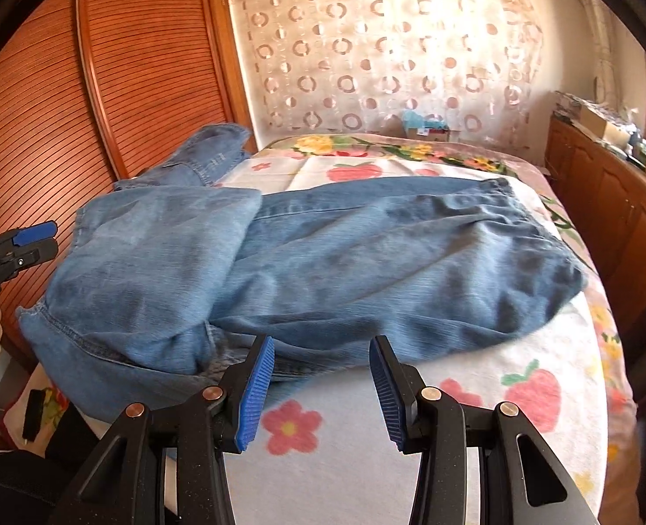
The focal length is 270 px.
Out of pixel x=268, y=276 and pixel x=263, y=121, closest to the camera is pixel x=268, y=276.
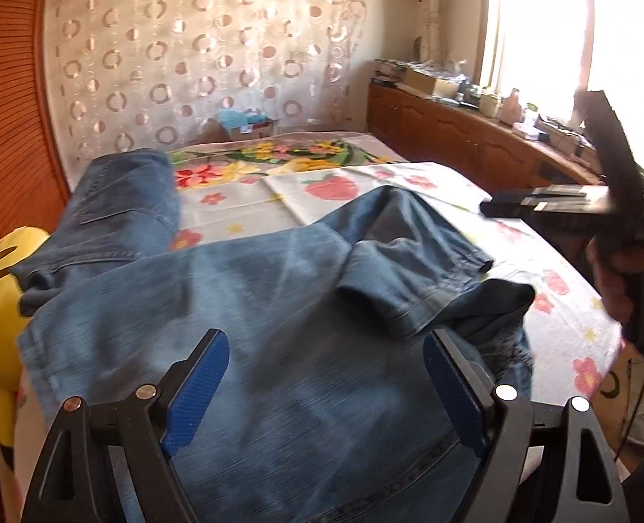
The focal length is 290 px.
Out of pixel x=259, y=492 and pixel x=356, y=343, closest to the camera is pixel x=259, y=492.
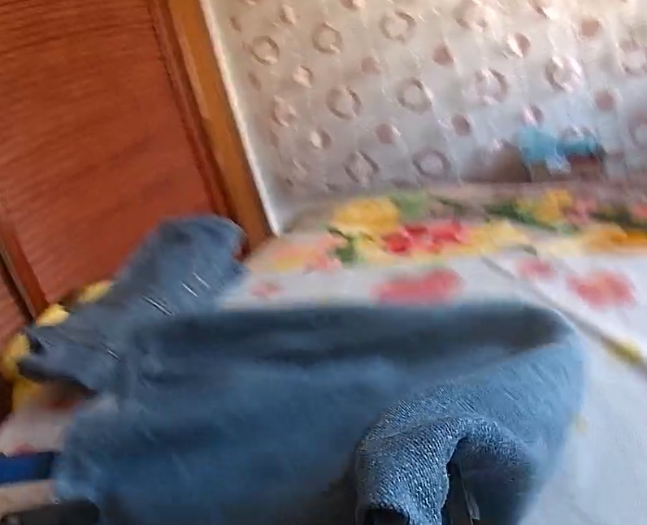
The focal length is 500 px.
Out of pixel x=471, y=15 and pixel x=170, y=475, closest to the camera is pixel x=170, y=475.
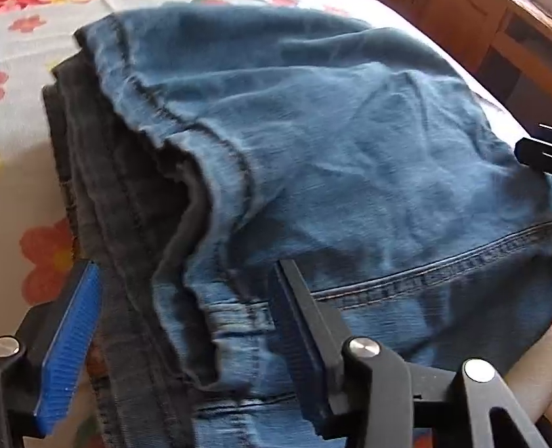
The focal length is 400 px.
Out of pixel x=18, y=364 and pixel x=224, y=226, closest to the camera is pixel x=18, y=364.
